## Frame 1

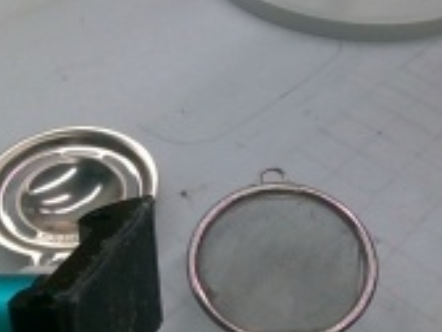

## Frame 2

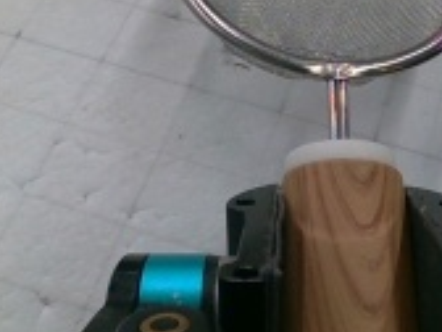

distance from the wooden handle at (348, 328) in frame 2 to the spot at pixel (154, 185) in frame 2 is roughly 69 millimeters
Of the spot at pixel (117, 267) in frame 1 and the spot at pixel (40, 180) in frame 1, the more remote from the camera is the spot at pixel (40, 180) in frame 1.
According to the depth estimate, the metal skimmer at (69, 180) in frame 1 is 253 millimeters from the camera.
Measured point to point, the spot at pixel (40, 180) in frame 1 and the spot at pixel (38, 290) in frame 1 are 188 millimeters apart.
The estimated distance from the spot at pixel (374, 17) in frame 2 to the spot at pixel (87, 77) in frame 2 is 74 millimeters.
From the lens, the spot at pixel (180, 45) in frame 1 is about 350 millimeters away.
